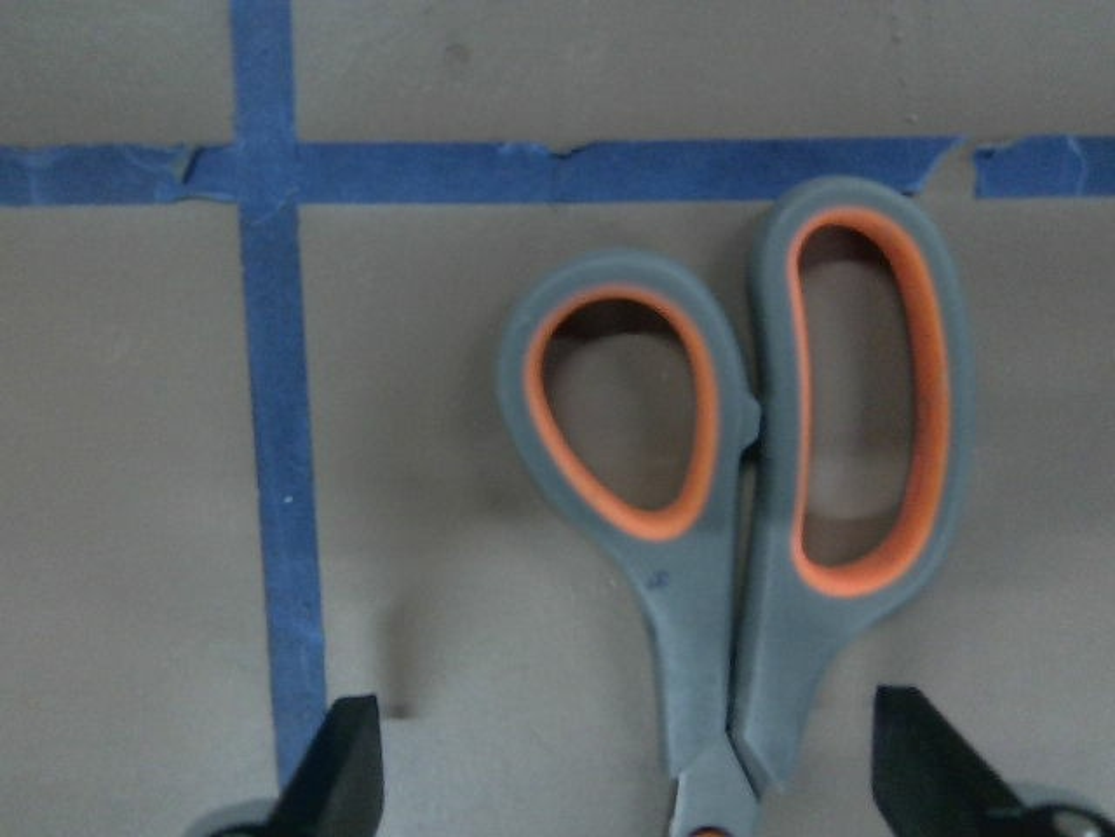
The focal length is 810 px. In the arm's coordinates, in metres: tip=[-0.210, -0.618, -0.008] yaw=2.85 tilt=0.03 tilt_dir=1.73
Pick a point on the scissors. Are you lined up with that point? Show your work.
Scissors: pixel (696, 585)
Spot straight below the gripper: (622, 716)
Error right in the image: about 0.012 m
Error up in the image: about 0.032 m
Image right, in the arm's axes = (cos(yaw), sin(yaw)) = (cos(2.85), sin(2.85)) = (-0.958, 0.287)
Image up, in the arm's axes = (-sin(yaw), cos(yaw)) = (-0.287, -0.958)
Move = error right * image right + error up * image up = 0.012 * (-0.958, 0.287) + 0.032 * (-0.287, -0.958) = (-0.021, -0.027) m
Goal = tip + move = (-0.210, -0.618) + (-0.021, -0.027) = (-0.231, -0.645) m
Distance to move = sqrt((-0.021)^2 + (-0.027)^2) = 0.034 m
Lined up (within 0.02 m)? 0.034 >= 0.02, so no
